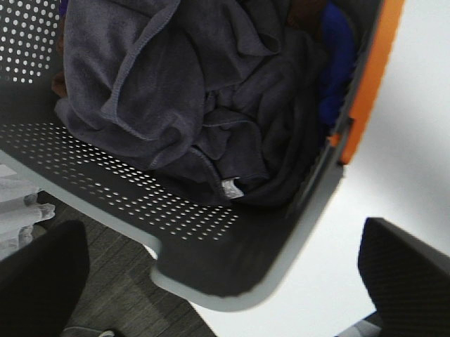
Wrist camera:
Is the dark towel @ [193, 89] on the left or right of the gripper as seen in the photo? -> left
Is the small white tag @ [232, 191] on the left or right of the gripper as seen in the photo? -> right
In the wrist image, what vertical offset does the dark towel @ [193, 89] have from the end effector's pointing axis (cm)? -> 1.5 up
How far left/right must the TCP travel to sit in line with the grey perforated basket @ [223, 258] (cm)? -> 0.2 to the right
